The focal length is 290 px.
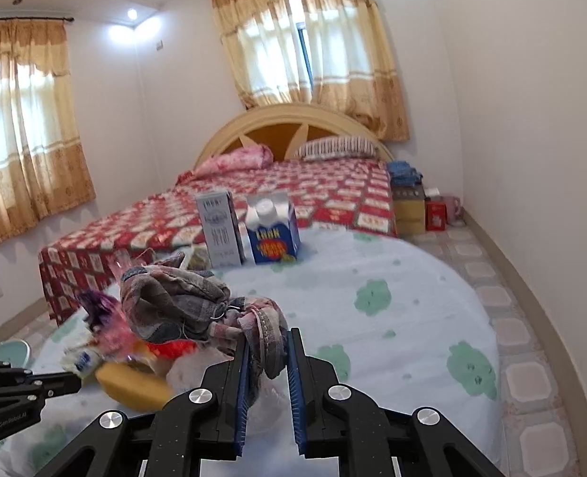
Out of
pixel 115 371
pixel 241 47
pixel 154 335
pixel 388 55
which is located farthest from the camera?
pixel 241 47

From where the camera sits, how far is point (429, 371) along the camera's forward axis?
0.21m

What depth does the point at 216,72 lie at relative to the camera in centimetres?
254.5

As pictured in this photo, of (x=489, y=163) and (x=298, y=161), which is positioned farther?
(x=298, y=161)

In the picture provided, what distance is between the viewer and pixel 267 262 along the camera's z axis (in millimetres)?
493

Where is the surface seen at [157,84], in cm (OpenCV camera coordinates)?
(-147.0, -179.1, 273.4)

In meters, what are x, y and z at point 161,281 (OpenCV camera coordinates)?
(-0.058, 0.018, 0.119)

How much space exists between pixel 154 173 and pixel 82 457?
11.253 feet

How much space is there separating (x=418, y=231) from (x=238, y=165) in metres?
1.53

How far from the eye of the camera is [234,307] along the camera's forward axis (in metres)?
0.12

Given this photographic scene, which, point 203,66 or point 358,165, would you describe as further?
point 203,66

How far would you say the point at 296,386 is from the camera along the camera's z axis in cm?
7.9

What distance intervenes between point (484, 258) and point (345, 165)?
1099mm

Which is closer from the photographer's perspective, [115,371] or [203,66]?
[115,371]

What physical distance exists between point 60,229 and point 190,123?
1.69 meters

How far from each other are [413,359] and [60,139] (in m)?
2.83

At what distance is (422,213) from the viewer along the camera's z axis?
6.990 ft

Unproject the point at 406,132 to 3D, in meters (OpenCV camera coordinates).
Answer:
(0.963, -0.911, 2.248)

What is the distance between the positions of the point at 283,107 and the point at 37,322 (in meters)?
2.76

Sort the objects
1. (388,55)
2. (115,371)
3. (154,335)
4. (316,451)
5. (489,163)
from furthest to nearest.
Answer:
(388,55)
(489,163)
(115,371)
(154,335)
(316,451)

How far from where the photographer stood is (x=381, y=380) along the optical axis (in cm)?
21.2

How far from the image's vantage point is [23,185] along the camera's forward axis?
1.50 meters

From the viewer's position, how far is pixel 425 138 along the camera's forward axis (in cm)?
225.3
